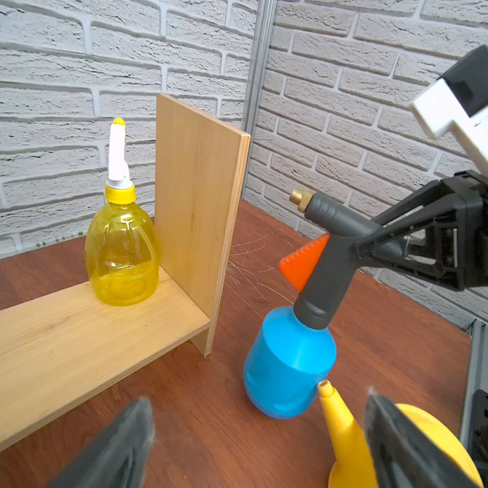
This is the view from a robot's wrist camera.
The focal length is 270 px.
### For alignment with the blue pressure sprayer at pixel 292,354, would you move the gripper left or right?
right

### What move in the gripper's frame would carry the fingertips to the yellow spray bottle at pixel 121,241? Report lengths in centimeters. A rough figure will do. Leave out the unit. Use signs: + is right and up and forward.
(-16, -4, 22)

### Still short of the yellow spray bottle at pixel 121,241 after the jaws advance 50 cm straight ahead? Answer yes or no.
No

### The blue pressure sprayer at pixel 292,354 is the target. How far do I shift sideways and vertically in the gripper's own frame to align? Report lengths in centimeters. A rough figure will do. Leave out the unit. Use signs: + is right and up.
(3, -13)

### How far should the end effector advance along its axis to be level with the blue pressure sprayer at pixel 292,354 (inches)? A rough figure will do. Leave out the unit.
6

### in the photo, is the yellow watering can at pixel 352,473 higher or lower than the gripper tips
Lower

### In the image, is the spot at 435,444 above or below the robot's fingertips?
Below

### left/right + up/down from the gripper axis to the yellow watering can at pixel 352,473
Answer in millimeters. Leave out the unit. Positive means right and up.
(87, -206)

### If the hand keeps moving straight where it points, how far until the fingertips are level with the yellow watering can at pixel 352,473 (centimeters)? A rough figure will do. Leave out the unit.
8

